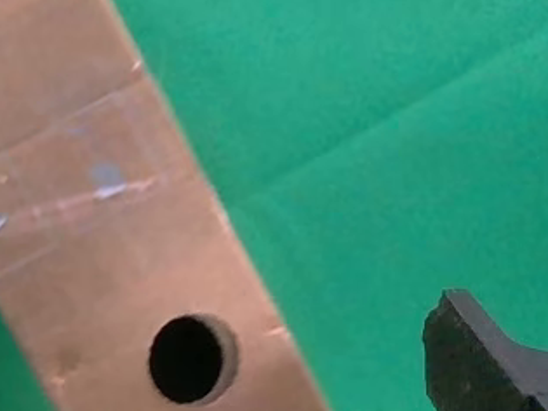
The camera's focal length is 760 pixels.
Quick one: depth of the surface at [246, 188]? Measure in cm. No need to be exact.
Maybe 42 centimetres.
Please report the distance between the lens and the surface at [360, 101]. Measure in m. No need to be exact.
Close to 0.45 metres.
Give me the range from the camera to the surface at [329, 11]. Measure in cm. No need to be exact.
44 centimetres from the camera.
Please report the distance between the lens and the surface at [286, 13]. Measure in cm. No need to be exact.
The surface at [286, 13] sits about 43 centimetres away.
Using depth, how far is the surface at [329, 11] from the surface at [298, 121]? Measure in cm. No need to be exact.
That's roughly 6 centimetres.
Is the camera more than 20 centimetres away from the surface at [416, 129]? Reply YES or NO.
YES
